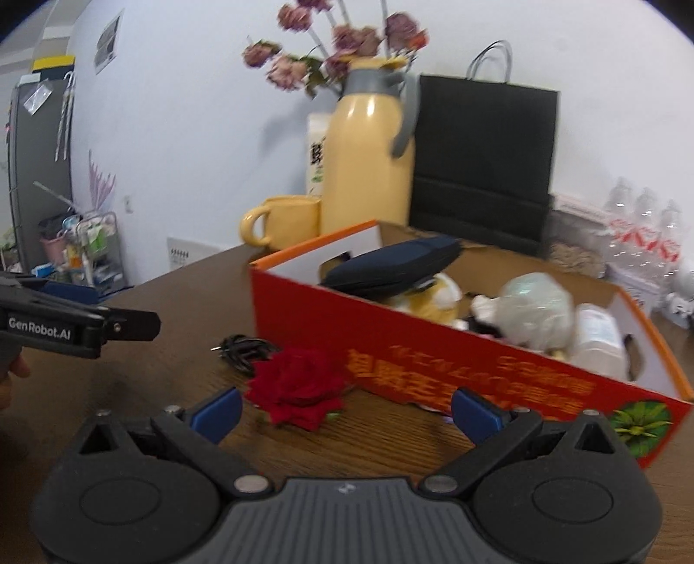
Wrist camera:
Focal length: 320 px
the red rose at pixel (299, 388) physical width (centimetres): 5.9
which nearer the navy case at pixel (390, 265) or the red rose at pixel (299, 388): red rose
